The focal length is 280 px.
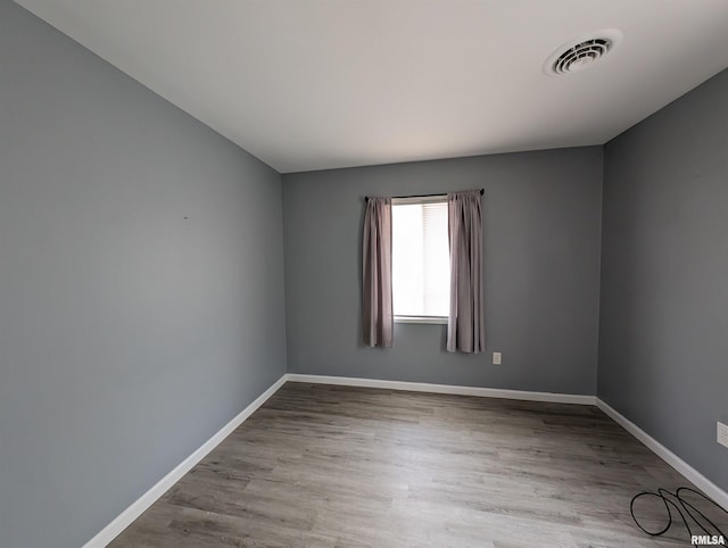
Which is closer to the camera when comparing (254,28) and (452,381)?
(254,28)

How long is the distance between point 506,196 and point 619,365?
5.81 ft

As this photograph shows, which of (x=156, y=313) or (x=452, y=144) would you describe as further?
(x=452, y=144)

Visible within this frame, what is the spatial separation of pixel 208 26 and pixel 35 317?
4.79 ft

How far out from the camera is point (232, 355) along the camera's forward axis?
95.4 inches

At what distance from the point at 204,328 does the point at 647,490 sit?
308cm

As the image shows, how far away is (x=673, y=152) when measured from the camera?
73.4 inches

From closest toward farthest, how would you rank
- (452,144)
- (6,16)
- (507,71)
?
1. (6,16)
2. (507,71)
3. (452,144)

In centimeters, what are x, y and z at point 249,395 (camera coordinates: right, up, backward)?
(-109, -115, -266)

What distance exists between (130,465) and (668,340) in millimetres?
3451

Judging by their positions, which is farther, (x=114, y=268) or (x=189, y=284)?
(x=189, y=284)

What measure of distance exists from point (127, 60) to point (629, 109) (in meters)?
3.15

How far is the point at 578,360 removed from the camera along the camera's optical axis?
2.71 metres

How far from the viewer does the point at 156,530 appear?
148 cm

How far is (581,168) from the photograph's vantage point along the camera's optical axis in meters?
2.62

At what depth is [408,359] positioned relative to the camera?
3.07 metres

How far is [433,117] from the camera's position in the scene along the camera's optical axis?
2.05 m

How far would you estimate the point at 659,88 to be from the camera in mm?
1718

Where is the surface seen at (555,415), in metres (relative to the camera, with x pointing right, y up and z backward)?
(1.73, -1.28, -2.53)

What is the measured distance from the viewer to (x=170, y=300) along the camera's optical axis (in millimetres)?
1811

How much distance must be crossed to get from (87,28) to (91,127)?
0.41 metres

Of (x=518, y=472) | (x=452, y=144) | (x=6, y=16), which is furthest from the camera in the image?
(x=452, y=144)

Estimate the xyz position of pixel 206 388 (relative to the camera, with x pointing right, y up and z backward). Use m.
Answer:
(-1.20, -0.87, -2.13)
